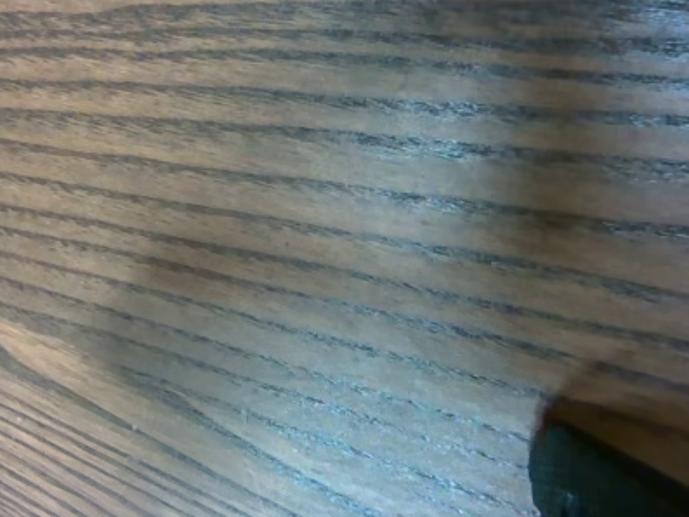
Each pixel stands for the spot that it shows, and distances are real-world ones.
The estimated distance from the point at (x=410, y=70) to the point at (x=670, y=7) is 1.4in.
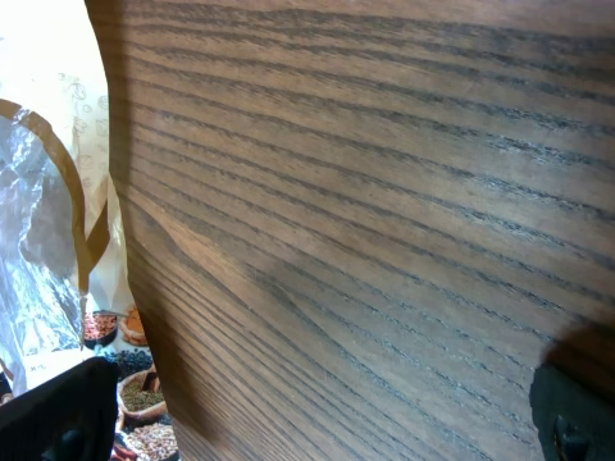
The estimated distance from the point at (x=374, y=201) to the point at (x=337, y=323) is 1.6in.
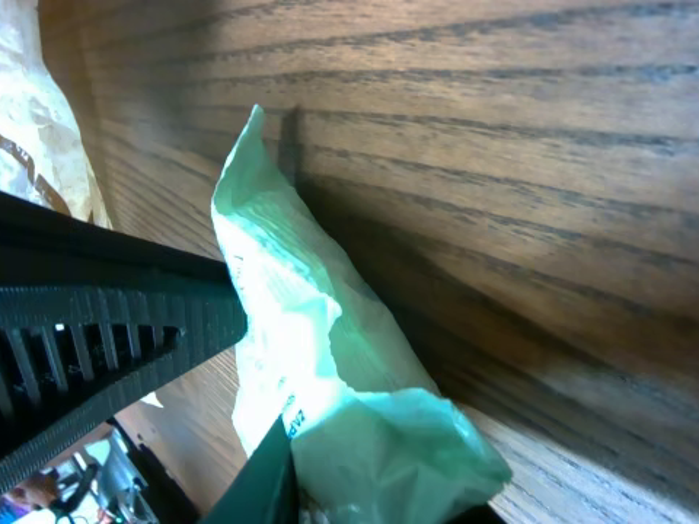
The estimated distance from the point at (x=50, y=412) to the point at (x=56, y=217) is 1.6in.
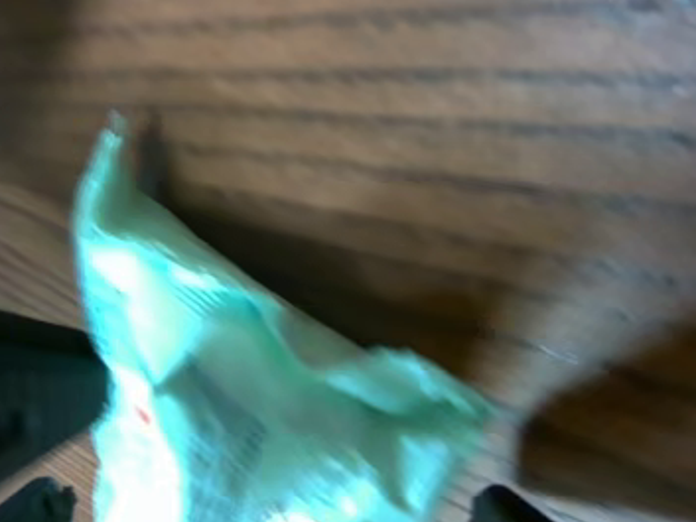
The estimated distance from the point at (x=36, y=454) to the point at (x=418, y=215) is 3.3in.
